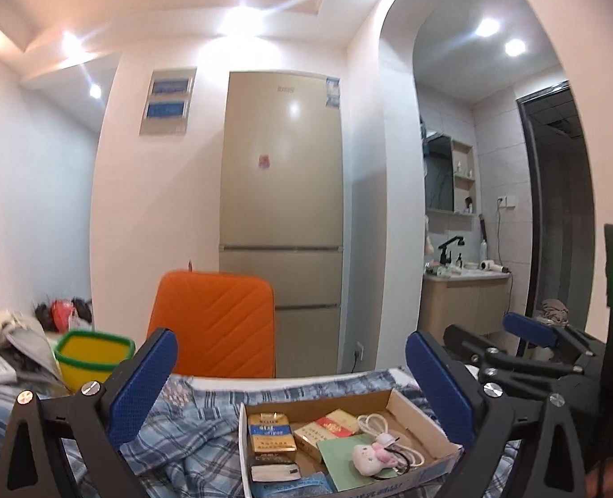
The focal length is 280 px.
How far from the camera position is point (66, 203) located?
216.8cm

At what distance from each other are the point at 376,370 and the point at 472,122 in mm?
2203

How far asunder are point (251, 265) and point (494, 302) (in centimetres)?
158.1

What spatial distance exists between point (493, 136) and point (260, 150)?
6.490ft

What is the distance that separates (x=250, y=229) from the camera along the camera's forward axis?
3.557ft

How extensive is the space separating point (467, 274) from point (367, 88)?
4.193 ft

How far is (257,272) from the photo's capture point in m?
1.096

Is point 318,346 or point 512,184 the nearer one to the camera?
point 318,346

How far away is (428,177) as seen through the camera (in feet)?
5.898

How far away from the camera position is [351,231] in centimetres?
173.4

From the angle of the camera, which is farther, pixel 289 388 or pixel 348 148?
pixel 348 148

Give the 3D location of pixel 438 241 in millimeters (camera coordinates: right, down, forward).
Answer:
(976, -57, 1871)

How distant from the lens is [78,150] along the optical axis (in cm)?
224.5

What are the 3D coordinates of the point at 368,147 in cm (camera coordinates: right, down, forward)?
(36.3, -58.3, 147.6)

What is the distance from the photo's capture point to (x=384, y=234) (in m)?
1.343

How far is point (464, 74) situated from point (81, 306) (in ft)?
13.403

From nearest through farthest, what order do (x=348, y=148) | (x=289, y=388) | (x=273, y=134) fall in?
1. (x=289, y=388)
2. (x=273, y=134)
3. (x=348, y=148)

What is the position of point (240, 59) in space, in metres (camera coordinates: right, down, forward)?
(-0.433, -1.302, 1.516)

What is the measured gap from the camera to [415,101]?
132.3 cm

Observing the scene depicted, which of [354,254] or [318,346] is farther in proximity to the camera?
[354,254]

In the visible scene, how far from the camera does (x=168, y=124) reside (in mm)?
1439

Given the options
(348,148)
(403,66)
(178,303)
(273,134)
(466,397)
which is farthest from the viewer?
(348,148)

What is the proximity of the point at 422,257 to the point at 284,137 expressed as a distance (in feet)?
2.995
